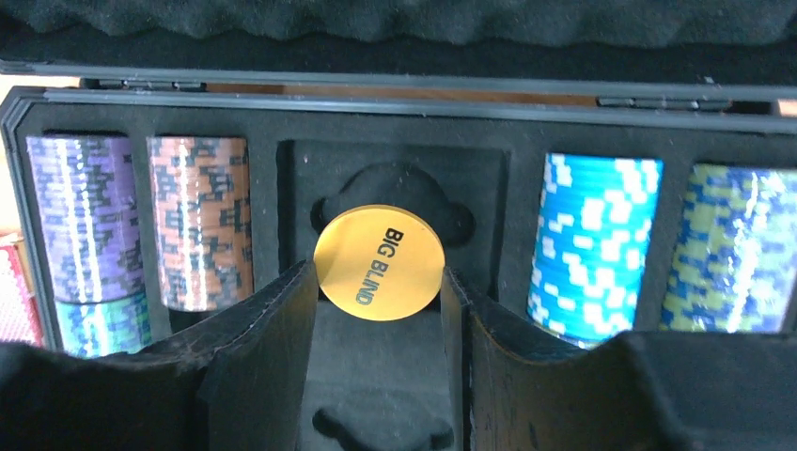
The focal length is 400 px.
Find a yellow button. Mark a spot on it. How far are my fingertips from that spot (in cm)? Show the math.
Where the fingertips would meet: pixel (378, 272), depth: about 14.9 cm
Yellow button: pixel (380, 258), depth: about 14.5 cm
Ahead = object depth - fingertip depth = 14.5 - 14.9 = -0.4 cm
Right of the fingertips: about 0.1 cm
Down from the fingertips: about -0.5 cm
Distance = sqrt(ahead^2 + right^2 + down^2) = sqrt((-0.4)^2 + 0.1^2 + (-0.5)^2) = 0.6 cm
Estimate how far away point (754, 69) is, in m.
0.13
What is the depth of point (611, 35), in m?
0.13
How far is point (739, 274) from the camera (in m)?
0.14
